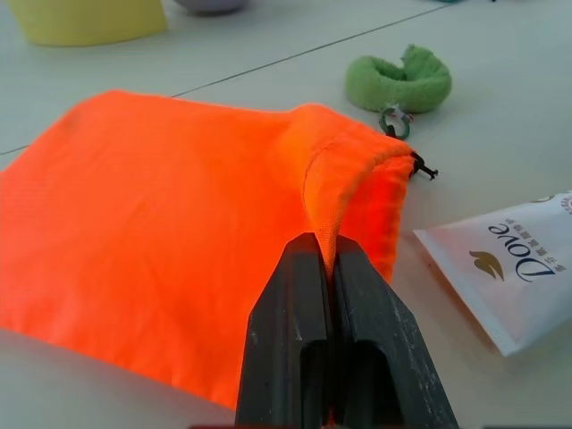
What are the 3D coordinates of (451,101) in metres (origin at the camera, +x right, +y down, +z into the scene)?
(0.118, -0.082, 0.249)

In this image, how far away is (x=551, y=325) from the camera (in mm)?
124

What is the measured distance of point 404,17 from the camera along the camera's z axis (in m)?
0.371

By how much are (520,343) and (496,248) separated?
37 mm

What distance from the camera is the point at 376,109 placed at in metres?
0.239

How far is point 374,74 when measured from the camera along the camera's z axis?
0.235m

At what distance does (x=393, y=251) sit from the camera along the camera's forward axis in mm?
145

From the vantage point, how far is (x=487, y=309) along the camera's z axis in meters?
0.127

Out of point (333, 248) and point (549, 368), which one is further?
point (549, 368)

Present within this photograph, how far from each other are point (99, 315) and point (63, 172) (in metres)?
0.087

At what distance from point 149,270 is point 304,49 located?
0.859 feet

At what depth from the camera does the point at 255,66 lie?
0.973 ft

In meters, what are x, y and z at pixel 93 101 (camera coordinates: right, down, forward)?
(-0.115, -0.069, 0.209)

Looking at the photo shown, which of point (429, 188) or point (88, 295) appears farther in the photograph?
point (429, 188)

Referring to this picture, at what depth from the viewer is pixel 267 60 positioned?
30.4cm

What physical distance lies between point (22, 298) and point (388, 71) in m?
0.246

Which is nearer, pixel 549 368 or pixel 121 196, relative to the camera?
pixel 549 368

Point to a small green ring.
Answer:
(392, 123)
